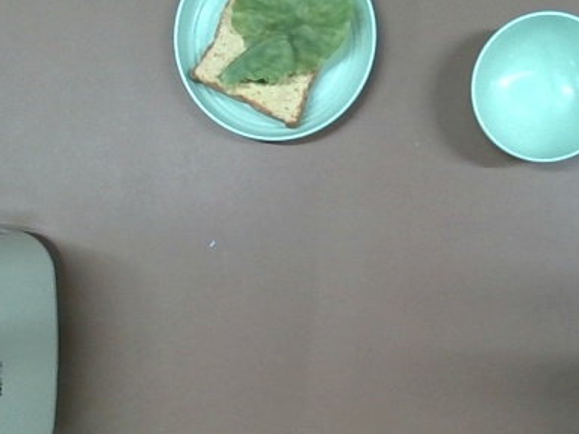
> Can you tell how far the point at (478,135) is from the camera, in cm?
59.0cm or so.
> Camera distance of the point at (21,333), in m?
The depth is 0.550m.
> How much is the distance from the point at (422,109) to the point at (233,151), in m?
That's roughly 0.197m.
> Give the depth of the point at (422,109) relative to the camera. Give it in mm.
That's 595mm.
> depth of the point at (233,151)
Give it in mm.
Roughly 616mm from the viewpoint.
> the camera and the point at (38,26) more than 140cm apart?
No
